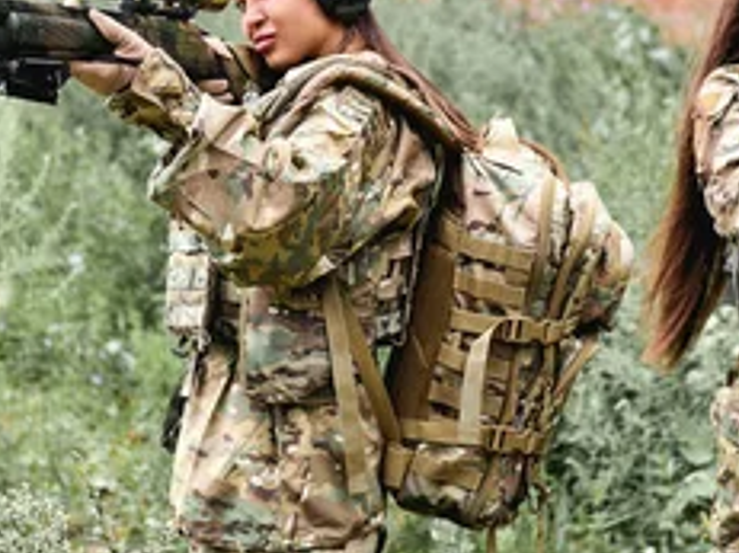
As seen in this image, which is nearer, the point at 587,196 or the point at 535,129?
the point at 587,196

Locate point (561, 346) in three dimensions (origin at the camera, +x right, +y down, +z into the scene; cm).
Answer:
(34, 12, 293)

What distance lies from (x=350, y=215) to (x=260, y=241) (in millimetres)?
188

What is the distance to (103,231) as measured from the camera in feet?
24.1

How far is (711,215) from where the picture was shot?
3.25 m

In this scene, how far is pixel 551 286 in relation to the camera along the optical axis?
2.85m

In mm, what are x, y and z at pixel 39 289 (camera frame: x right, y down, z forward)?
(-1368, 51, 6865)

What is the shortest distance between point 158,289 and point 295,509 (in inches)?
174

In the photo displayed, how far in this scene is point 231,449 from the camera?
109 inches

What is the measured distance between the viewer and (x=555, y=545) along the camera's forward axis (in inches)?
187

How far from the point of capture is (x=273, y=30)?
9.21 feet

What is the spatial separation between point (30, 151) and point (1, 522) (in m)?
5.50

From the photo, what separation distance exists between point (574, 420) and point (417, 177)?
238 cm

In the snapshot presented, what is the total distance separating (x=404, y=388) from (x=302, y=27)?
0.65m

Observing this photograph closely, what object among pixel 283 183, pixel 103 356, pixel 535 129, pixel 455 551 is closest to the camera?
pixel 283 183

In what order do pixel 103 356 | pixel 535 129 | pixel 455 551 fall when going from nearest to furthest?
1. pixel 455 551
2. pixel 103 356
3. pixel 535 129

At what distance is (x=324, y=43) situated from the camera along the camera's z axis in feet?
9.26

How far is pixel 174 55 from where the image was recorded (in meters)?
2.85

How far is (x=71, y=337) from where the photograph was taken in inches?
248

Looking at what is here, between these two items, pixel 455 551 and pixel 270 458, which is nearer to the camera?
pixel 270 458

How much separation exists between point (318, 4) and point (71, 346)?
369 cm

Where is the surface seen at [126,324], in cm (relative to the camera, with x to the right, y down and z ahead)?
(-99, 19, 670)
